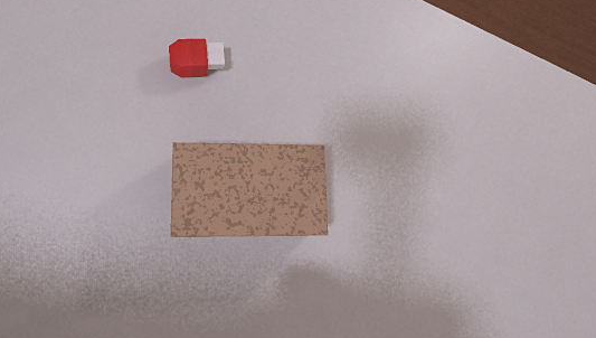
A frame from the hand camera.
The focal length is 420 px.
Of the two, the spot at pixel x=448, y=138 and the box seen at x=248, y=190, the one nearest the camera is the box seen at x=248, y=190.
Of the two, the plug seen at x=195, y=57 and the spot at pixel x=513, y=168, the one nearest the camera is the plug seen at x=195, y=57.
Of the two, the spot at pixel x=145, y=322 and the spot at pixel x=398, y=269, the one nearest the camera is the spot at pixel x=145, y=322.
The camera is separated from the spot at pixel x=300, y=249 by 10 inches.
